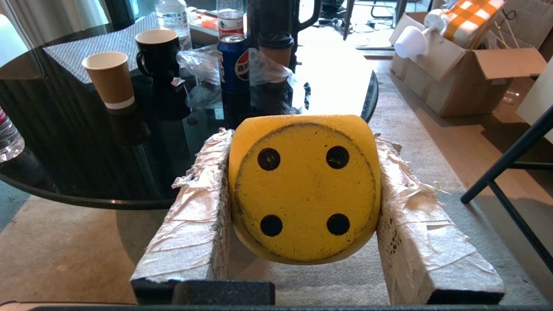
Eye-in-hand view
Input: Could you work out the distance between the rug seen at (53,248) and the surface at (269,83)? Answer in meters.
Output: 0.78
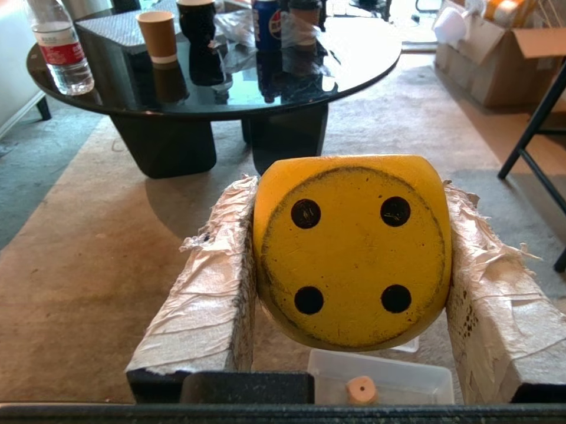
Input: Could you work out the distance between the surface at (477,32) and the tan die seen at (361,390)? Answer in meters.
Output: 1.51
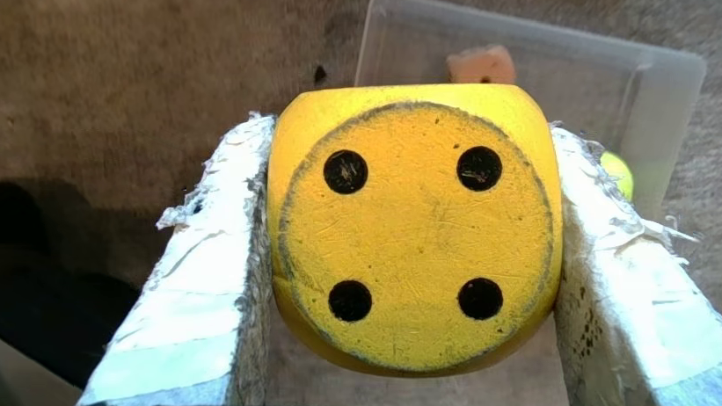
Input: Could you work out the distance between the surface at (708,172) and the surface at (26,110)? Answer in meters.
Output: 0.64
